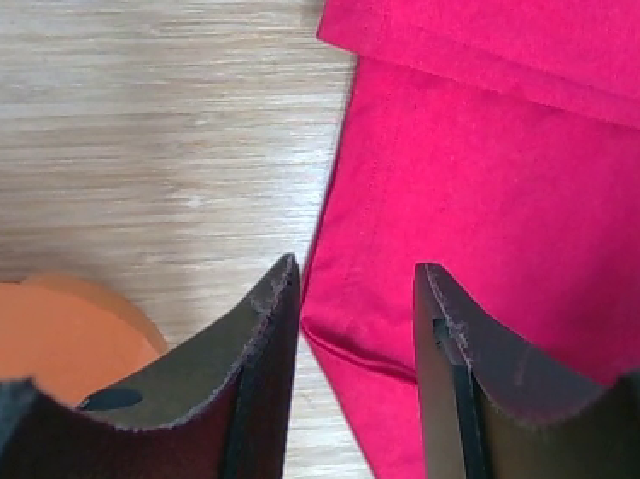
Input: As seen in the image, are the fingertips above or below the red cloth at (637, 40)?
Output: below
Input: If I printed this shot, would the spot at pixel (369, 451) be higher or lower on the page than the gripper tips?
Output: lower
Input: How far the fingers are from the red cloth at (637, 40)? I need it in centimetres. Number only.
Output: 17.5
